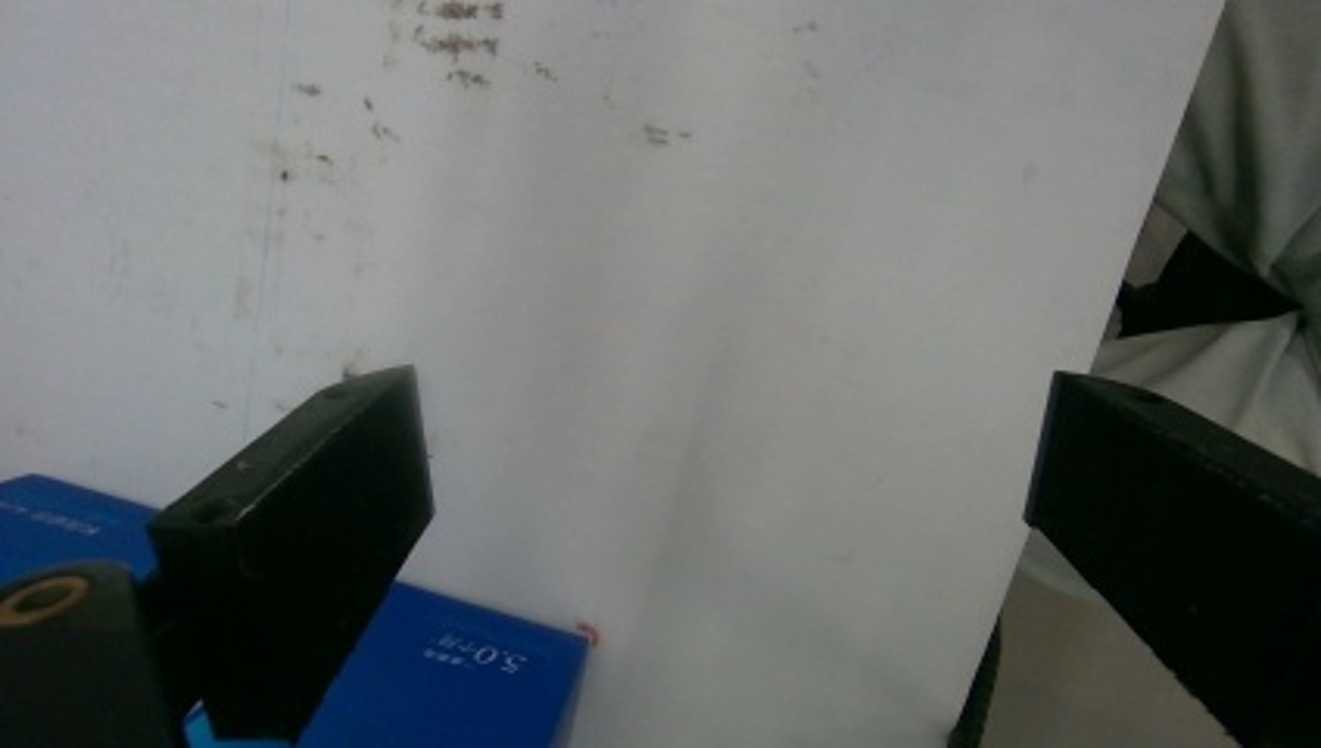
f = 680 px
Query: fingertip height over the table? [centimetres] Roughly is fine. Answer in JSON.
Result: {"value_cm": 13}
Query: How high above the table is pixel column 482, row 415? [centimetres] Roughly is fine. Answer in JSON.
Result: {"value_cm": 0}
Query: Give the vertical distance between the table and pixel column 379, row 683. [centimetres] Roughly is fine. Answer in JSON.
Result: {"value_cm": 5}
